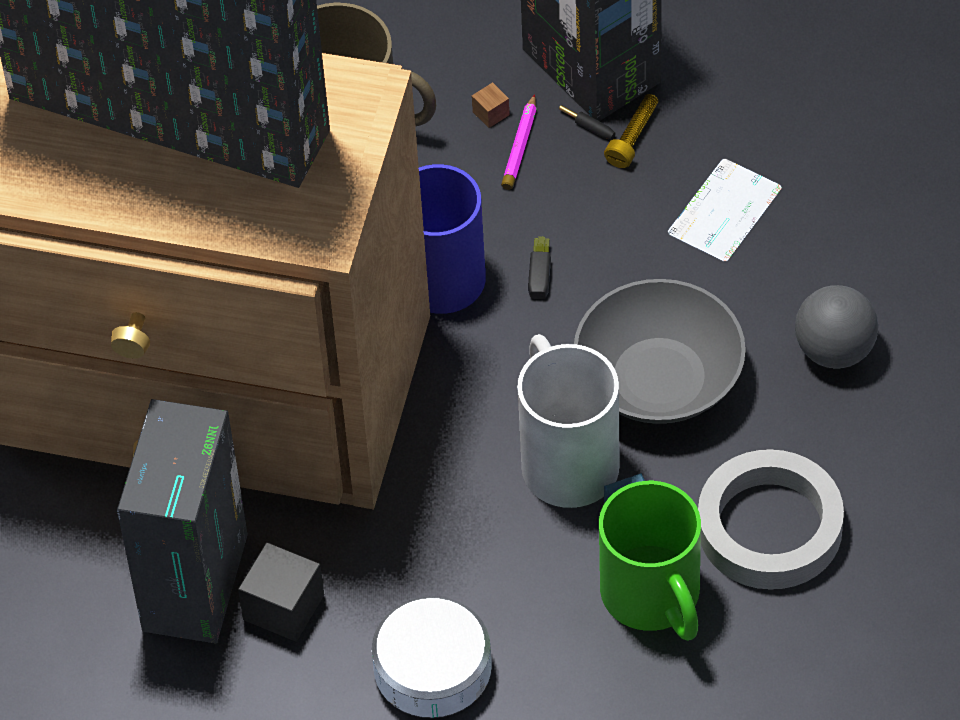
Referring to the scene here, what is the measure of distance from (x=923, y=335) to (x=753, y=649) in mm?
307

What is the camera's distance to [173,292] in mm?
2716

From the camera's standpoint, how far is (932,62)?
123.46 inches

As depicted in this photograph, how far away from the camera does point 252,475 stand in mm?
2891

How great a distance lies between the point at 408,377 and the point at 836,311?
0.326 meters

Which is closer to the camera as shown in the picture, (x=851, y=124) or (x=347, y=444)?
(x=347, y=444)

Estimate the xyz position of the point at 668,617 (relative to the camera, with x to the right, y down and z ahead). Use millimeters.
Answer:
(136, 185, 2825)

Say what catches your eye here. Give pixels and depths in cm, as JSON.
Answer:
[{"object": "plug", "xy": [539, 269], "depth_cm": 301.7}, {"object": "cube", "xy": [281, 591], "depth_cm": 282.4}]

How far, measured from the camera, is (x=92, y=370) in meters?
2.824

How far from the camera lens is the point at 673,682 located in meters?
2.821

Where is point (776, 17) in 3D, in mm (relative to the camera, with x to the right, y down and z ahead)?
(239, -276, 3168)

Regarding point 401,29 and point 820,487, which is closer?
point 820,487

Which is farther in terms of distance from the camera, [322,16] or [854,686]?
[322,16]

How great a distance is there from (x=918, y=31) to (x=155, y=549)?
0.807 meters

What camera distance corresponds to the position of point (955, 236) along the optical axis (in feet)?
9.965

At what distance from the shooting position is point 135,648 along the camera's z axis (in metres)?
2.852

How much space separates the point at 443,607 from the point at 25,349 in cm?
35.5

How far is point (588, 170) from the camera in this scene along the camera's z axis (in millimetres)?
3086
